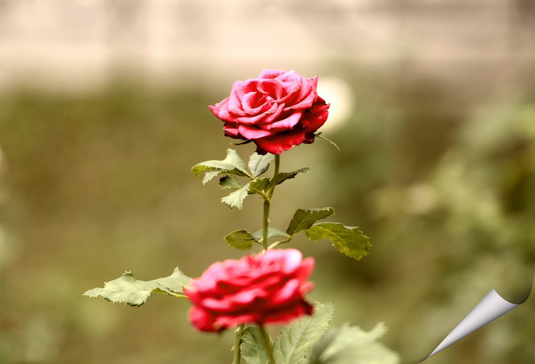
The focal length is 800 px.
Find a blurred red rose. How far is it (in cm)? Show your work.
Location: (251, 291)
Edge pixels: (191, 306), (311, 271)
Apparent size = √((311 - 191)² + (306 - 271)²) = 125 px
True size ≈ 6.9 cm
Depth = focal length · true size / apparent size = 800 · 6.9 / 125 = 44.2 cm
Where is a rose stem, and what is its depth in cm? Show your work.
Location: (267, 205)
Edge pixels: (262, 250), (277, 154)
Apparent size = √((277 - 262)² + (250 - 154)²) = 97 px
True size ≈ 7.0 cm
Depth = focal length · true size / apparent size = 800 · 7.0 / 97 = 57.7 cm
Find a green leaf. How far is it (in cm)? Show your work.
Location: (139, 287)
Edge pixels: (84, 295), (190, 279)
Apparent size = √((190 - 84)² + (295 - 279)²) = 107 px
True size ≈ 7.5 cm
Depth = focal length · true size / apparent size = 800 · 7.5 / 107 = 56.1 cm
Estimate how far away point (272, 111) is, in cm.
53.6
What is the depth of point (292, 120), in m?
0.529
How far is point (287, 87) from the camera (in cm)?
54.7
